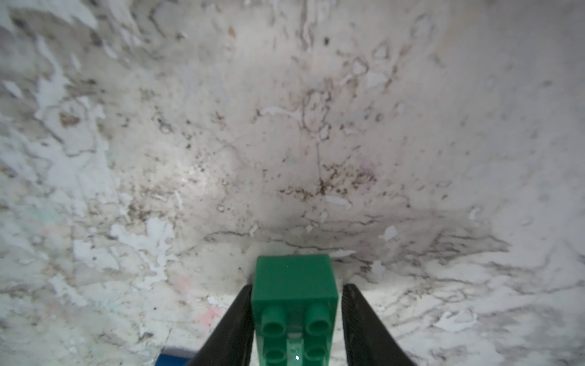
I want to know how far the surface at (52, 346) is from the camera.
approximately 11 centimetres
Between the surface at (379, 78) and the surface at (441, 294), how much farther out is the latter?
approximately 4 centimetres
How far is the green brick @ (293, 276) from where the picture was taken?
approximately 8 centimetres
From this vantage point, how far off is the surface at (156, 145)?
approximately 7 centimetres
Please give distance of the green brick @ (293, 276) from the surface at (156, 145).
approximately 6 centimetres
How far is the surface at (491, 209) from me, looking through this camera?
approximately 8 centimetres
